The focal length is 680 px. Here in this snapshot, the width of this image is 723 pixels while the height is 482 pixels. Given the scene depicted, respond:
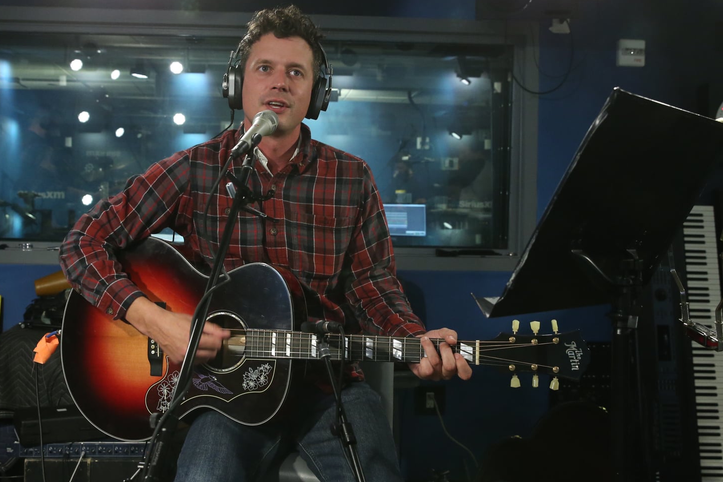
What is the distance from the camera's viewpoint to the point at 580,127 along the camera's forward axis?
3654 mm

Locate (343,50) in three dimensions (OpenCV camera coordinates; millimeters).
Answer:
(-96, -1027, 3645)

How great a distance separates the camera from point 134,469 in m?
2.43

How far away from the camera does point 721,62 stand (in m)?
3.73

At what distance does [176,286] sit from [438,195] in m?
2.07

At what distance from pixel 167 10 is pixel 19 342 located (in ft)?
5.75

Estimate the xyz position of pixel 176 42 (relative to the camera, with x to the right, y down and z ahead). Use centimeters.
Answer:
(-97, -105, 349)

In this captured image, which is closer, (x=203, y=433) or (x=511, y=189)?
(x=203, y=433)

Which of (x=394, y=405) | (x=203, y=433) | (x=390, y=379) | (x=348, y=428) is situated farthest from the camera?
(x=394, y=405)

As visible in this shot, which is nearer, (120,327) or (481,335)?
(120,327)

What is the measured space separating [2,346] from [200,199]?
138 cm

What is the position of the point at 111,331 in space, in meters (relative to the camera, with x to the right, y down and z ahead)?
(-0.76, 0.27, 2.03)

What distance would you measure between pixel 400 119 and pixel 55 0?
1904mm

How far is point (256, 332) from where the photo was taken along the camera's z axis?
1.81m

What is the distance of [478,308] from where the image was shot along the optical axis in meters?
3.59

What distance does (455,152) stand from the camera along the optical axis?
3.76 m

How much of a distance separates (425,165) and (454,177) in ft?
0.57

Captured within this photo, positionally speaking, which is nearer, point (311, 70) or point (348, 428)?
point (348, 428)

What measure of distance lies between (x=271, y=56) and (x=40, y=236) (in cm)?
205

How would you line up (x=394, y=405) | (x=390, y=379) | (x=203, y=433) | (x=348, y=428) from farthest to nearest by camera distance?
(x=394, y=405) → (x=390, y=379) → (x=203, y=433) → (x=348, y=428)

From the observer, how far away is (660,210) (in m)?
1.45

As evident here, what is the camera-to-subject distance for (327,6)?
11.3 feet

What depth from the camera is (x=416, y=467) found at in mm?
3483
